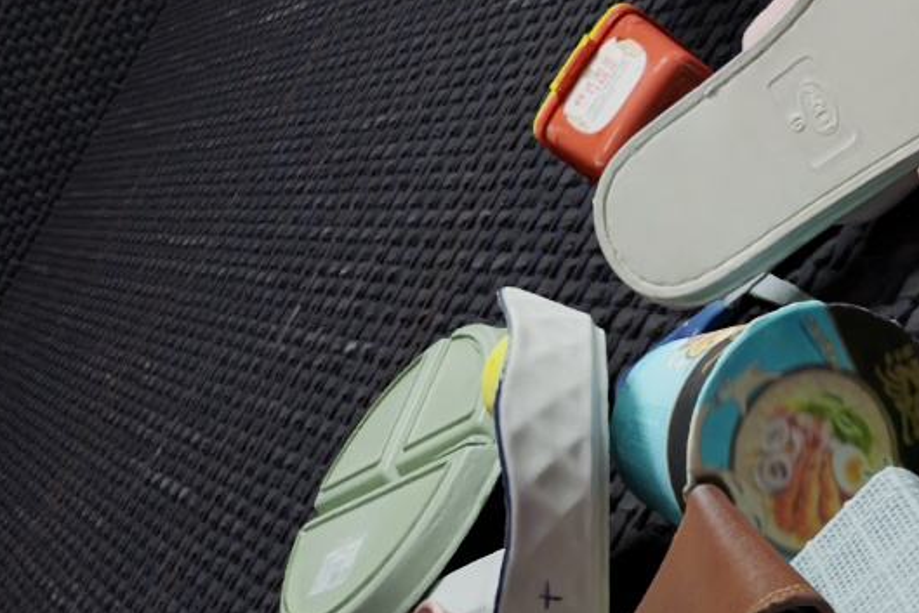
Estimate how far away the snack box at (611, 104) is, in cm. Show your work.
Edges: (668, 32), (553, 155)
Actual size ≈ 9.2 cm
Size in pixels = √((668 - 553)² + (155 - 32)²) = 168 px
Focal length ≈ 1590 px
Depth = focal length × actual size / size in pixels = 1590 × 9.2 / 168 = 87.1 cm
